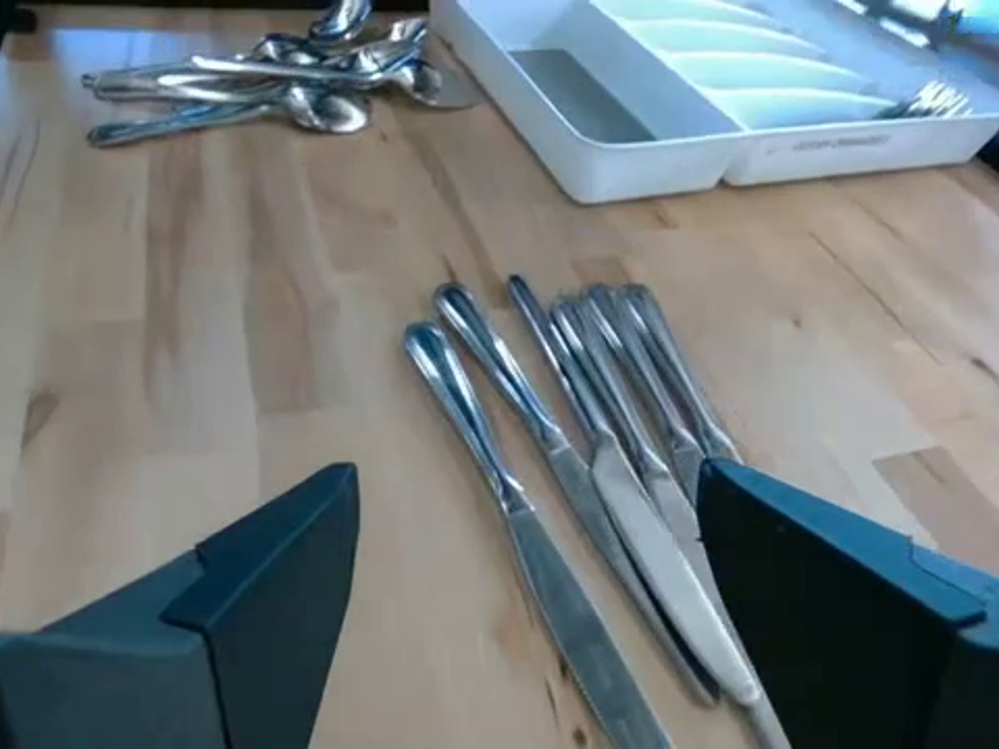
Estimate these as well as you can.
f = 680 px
the handle @ x=427, y=346 along-axis distance ahead of gripper: 20.4 centimetres
the knife @ x=608, y=687 left-right offset from the jaws: 3.4 centimetres to the right
the handle @ x=427, y=346 side-to-side offset from the jaws: 3.2 centimetres to the left
the knife @ x=608, y=687 forward separation from the gripper tips along the gripper's axis: 7.6 centimetres
